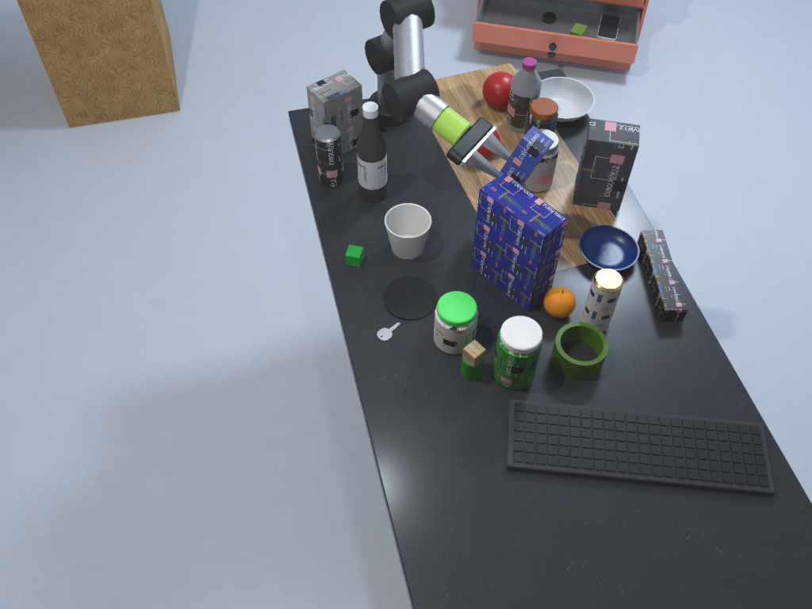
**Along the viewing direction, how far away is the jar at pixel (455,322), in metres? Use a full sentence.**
Measured from the camera, the jar at pixel (455,322) is 1.43m away.

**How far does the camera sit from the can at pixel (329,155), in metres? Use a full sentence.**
Looking through the camera, the can at pixel (329,155) is about 1.68m away.

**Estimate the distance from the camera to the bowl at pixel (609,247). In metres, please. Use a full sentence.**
The distance between the lens and the bowl at pixel (609,247) is 1.66m.

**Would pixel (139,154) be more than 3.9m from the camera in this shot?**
no

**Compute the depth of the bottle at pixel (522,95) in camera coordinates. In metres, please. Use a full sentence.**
The estimated depth of the bottle at pixel (522,95) from the camera is 1.78m.

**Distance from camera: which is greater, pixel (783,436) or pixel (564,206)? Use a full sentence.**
Of pixel (783,436) and pixel (564,206), the more distant from the viewpoint is pixel (783,436).

